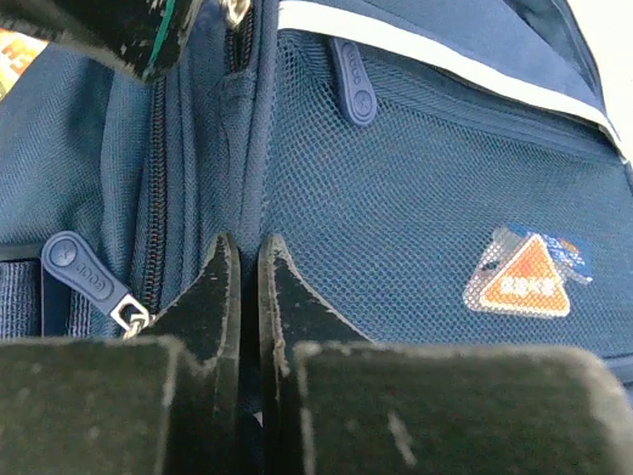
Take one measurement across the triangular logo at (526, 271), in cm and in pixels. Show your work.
Real size ≈ 3.1 cm
Edges: (523, 314), (530, 234)
Size in pixels = √((530 - 523)² + (314 - 234)²) = 80 px
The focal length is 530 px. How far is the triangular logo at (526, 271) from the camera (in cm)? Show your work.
Depth = focal length · real size / size in pixels = 530 · 3.1 / 80 = 20.5 cm
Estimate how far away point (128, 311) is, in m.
0.147
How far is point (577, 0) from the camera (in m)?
0.428
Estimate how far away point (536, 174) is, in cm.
21.4
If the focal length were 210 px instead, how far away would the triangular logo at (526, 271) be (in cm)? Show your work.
Depth = focal length · real size / size in pixels = 210 · 3.1 / 80 = 8.1 cm
